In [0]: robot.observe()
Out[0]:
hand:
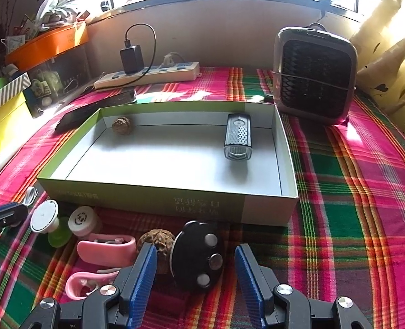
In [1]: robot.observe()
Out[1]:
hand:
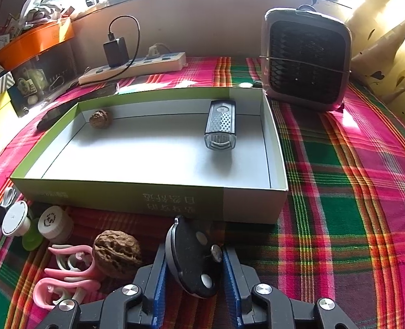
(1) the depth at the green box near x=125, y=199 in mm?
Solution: 136 mm
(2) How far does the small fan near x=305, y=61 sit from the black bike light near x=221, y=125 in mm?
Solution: 148 mm
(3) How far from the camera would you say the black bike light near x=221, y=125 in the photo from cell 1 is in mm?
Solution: 186 mm
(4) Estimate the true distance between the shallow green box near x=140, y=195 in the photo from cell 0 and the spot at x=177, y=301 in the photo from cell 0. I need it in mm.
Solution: 83 mm
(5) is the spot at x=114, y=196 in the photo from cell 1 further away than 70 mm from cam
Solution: yes
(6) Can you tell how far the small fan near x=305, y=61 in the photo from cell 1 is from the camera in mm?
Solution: 216 mm
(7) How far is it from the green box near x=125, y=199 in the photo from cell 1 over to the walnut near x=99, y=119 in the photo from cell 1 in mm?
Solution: 146 mm
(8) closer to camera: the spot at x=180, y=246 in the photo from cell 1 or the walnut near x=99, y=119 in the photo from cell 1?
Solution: the spot at x=180, y=246 in the photo from cell 1
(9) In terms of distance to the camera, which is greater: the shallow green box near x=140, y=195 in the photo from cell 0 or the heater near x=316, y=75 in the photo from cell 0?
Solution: the heater
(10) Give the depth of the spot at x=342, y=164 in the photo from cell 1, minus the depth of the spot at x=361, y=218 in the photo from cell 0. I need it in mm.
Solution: 25 mm
